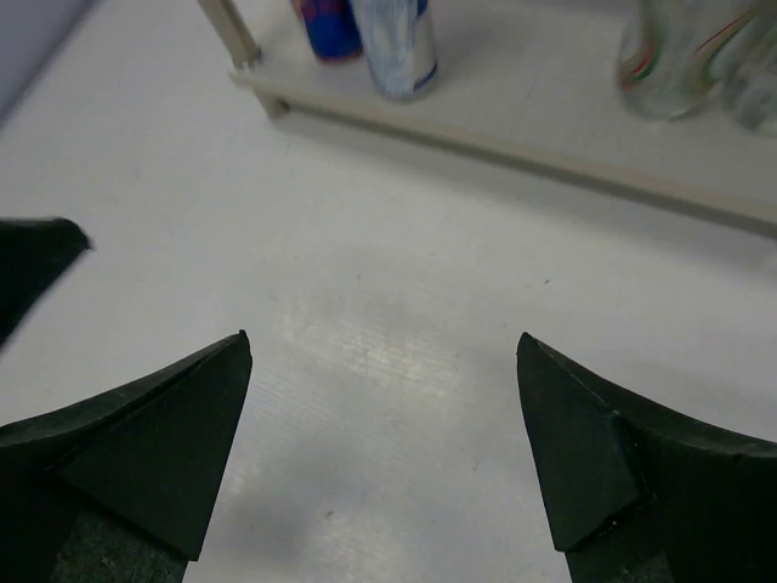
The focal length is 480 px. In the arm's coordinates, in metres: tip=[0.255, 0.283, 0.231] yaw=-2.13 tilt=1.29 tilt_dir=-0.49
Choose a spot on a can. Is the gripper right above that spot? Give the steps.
Can: pixel (395, 27)
Where the gripper would land: (459, 429)
Offset right in the picture ≈ -0.014 m
Offset up in the picture ≈ 0.230 m
Picture right, in the arm's axes = (cos(yaw), sin(yaw)) = (cos(-2.13), sin(-2.13)) = (-0.531, -0.848)
Picture up, in the arm's axes = (-sin(yaw), cos(yaw)) = (0.848, -0.531)
Move = offset right · picture right + offset up · picture up = -0.014 · (-0.531, -0.848) + 0.230 · (0.848, -0.531) = (0.202, -0.110) m
Goal = tip + move = (0.255, 0.283) + (0.202, -0.110) = (0.457, 0.173) m
Length of the move = √(0.202² + (-0.110)²) = 0.230 m
Lined up (within 0.02 m)? 0.230 ≥ 0.02, so no
